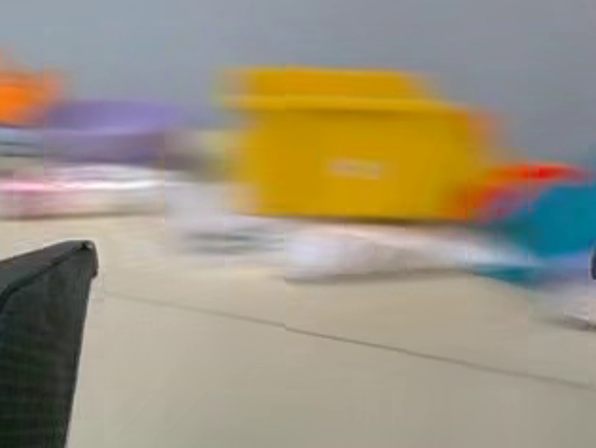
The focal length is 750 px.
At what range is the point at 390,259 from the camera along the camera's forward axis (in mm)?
460

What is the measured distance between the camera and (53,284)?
8.4cm

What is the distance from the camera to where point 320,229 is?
0.458 meters

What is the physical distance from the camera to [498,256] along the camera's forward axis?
0.460 m

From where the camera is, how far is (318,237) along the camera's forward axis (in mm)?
450

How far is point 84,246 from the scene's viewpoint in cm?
9.9

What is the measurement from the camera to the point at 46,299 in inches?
3.20

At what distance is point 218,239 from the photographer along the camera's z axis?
1.524 ft

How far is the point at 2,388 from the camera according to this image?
68 mm
